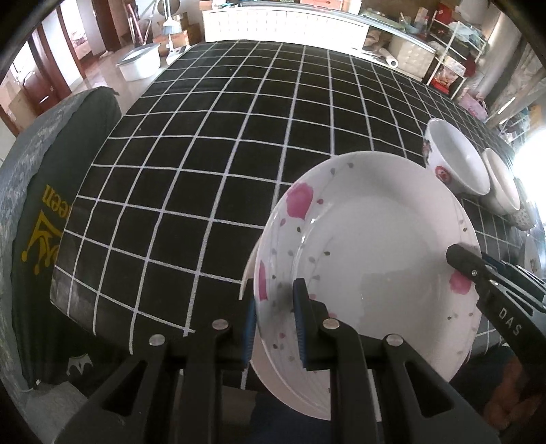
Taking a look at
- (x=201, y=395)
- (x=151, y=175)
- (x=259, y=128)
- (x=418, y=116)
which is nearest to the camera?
(x=201, y=395)

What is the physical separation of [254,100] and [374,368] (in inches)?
11.18

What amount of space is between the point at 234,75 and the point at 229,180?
0.208 meters

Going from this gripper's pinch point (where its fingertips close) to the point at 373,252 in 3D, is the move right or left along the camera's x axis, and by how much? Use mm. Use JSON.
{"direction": "right", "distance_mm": 71}

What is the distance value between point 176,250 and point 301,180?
0.115 metres

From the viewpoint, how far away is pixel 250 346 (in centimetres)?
7.2

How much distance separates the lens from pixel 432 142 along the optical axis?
0.529ft

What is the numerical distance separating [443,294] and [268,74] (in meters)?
0.358

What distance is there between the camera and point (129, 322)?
0.433 feet

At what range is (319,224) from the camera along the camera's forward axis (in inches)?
5.53

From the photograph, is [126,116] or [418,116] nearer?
[126,116]

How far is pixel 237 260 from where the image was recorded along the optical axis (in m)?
0.160

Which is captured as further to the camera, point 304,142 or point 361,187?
point 304,142

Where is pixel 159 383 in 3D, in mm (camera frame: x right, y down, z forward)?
(-36, 48, 44)

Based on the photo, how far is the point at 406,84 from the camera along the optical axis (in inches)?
12.03

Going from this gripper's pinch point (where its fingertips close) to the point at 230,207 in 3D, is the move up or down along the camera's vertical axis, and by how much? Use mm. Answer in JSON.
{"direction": "up", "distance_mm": 53}

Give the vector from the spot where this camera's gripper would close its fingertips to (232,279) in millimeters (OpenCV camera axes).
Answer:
(-33, 4, 24)

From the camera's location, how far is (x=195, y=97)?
0.760ft

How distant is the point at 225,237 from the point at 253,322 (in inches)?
3.78

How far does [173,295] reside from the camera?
0.146m

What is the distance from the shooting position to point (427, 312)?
0.129m

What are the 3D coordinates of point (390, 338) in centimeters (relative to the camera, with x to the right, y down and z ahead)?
(4.4, 4.2, 6.4)

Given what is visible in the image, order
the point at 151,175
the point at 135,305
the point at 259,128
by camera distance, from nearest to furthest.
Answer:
1. the point at 135,305
2. the point at 151,175
3. the point at 259,128

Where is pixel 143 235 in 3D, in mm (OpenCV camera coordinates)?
(-120, 6, 161)

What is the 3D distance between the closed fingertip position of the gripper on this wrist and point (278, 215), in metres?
0.045

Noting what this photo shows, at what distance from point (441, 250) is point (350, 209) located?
9.4 centimetres
